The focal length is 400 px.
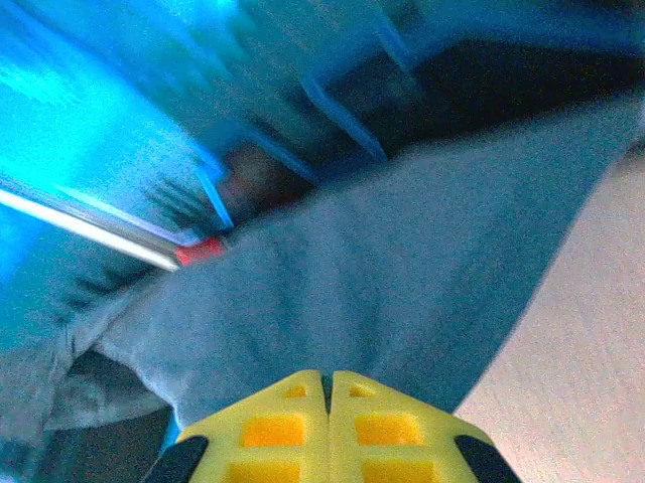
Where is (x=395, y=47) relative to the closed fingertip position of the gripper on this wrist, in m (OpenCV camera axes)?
(0.061, -0.208, 0.251)

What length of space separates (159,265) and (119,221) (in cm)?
14.2

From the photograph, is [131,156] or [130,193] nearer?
[131,156]

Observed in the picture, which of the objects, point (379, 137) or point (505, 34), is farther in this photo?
point (379, 137)

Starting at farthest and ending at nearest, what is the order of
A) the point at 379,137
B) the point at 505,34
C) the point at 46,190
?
the point at 46,190, the point at 379,137, the point at 505,34

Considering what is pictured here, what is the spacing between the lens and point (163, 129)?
1.709ft

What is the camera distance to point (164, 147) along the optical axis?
0.560 m

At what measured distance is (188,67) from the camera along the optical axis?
414mm

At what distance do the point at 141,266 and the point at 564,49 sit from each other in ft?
2.938

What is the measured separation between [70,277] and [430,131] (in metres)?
0.782

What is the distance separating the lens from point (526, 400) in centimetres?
39.4

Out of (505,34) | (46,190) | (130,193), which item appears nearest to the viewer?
(505,34)

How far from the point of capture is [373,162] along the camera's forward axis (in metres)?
0.494

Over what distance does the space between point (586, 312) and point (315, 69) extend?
35.9 centimetres

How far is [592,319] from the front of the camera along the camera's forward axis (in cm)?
38.2

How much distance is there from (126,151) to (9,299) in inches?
16.56

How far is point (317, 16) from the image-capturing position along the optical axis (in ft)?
1.090

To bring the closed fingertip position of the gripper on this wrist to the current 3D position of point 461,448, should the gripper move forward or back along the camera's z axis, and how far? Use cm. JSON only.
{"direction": "back", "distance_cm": 3.4}

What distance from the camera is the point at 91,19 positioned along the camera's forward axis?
15.06 inches

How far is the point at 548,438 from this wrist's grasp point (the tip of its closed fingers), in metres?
0.375

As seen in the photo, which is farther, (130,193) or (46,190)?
(46,190)

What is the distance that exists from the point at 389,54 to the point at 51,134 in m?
0.523

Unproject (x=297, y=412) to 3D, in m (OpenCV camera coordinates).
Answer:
(-0.005, 0.030, 0.072)

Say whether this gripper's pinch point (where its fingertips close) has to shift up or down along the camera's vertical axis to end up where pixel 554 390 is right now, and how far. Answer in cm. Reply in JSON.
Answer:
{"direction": "down", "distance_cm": 10.7}

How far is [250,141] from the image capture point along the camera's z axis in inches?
20.02

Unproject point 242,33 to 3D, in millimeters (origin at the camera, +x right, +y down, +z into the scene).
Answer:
(-75, -196, 362)

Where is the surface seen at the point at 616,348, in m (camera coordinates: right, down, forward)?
(0.269, 0.095, 0.359)
